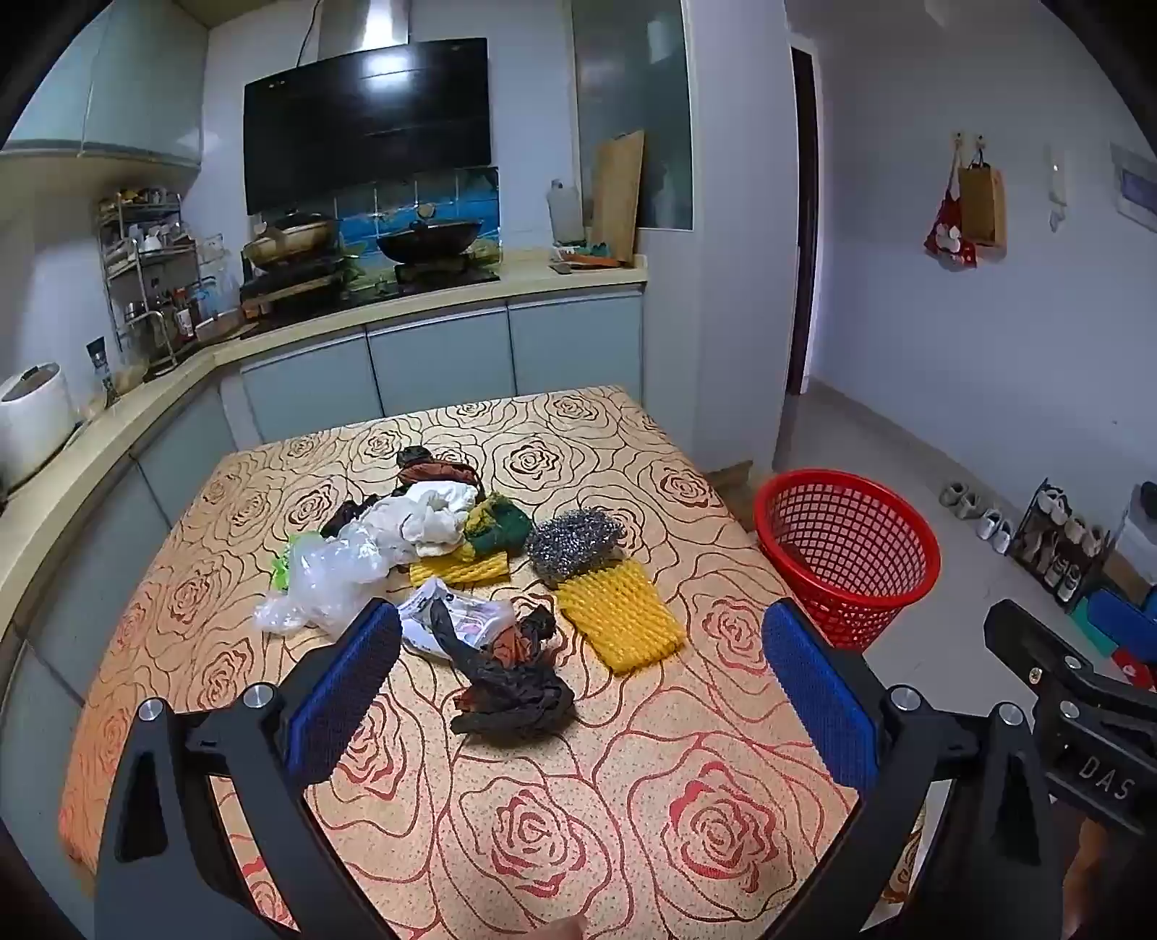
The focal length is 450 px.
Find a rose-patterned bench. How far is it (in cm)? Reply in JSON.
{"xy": [724, 832], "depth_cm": 17.0}
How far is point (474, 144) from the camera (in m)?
1.146
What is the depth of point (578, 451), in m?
0.504
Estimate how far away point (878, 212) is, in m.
1.476
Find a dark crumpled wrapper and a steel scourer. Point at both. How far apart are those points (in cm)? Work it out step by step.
Dark crumpled wrapper: pixel (514, 688), depth ≈ 19.8 cm
Steel scourer: pixel (575, 539), depth ≈ 32.1 cm
Difference in the image plane ≈ 6.5 cm
Depth difference = 32.1 - 19.8 = 12.3 cm
Total distance = sqrt(difference in the image plane^2 + depth difference^2) = sqrt(6.5^2 + 12.3^2) = 13.9 cm
